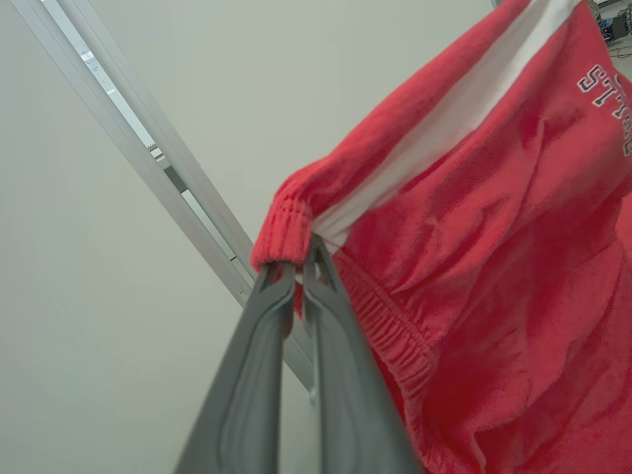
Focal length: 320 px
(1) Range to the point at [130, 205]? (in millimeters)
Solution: 450 millimeters.
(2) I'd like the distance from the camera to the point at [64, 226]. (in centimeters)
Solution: 40.8 centimeters.
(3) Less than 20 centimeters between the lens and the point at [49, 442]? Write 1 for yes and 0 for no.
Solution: 0
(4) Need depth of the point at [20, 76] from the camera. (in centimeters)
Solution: 36.5 centimeters.
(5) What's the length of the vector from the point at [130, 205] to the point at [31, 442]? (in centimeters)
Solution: 36.4 centimeters.
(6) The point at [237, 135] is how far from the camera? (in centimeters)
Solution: 52.5 centimeters.
